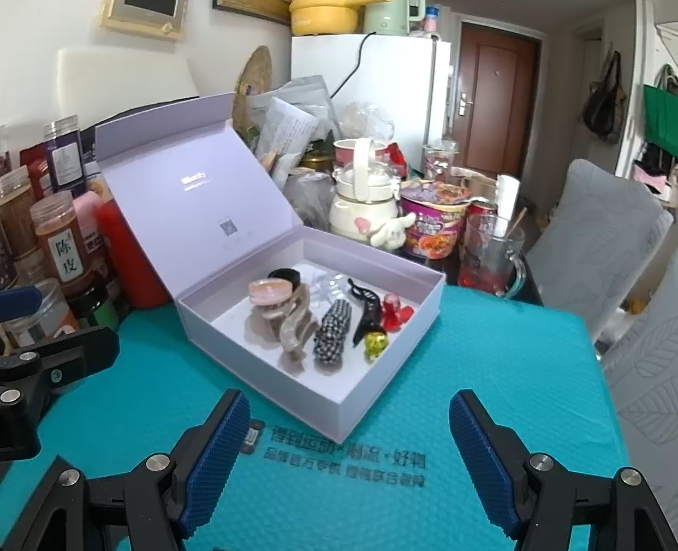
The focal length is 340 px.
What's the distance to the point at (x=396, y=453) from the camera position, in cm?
About 25.3 centimetres from the camera.
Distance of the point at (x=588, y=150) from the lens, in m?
Maybe 1.805 metres.
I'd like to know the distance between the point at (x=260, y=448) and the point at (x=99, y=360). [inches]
I get 7.4 inches.
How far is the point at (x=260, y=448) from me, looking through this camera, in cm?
Roughly 25.4 centimetres.
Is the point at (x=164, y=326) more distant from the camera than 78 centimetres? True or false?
False
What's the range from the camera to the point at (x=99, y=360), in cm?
Around 10.9 centimetres.
